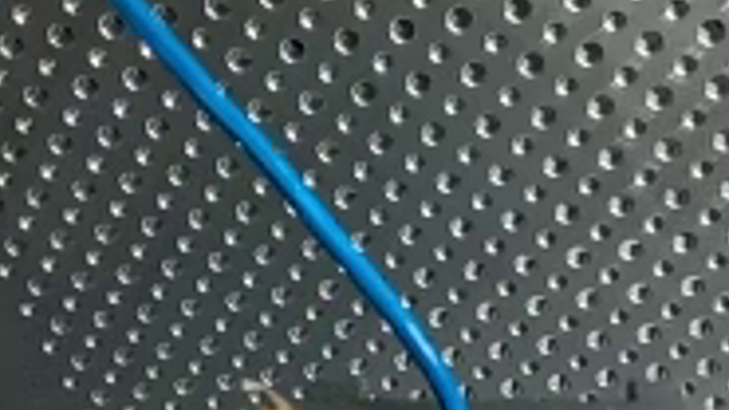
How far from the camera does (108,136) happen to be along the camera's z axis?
45.6 cm

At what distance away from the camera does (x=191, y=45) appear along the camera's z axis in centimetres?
42.7

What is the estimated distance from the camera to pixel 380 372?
0.49 m

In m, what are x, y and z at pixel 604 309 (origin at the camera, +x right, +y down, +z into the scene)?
(0.092, 0.040, 0.449)

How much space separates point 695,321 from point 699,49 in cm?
11.5

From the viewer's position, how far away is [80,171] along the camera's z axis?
0.47 metres

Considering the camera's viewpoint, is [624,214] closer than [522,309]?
Yes

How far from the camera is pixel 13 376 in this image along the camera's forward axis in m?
0.53

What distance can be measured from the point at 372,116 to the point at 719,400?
18.3cm

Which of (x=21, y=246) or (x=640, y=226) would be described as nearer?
(x=640, y=226)

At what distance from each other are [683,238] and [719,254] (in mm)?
14

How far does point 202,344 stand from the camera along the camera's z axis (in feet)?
1.65

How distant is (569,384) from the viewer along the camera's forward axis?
1.555 feet

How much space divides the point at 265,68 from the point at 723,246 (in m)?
0.18

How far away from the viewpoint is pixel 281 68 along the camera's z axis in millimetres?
422

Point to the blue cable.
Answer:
[242,128]

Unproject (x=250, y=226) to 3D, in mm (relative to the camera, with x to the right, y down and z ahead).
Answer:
(-44, 9, 462)

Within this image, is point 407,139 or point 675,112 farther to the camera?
point 407,139
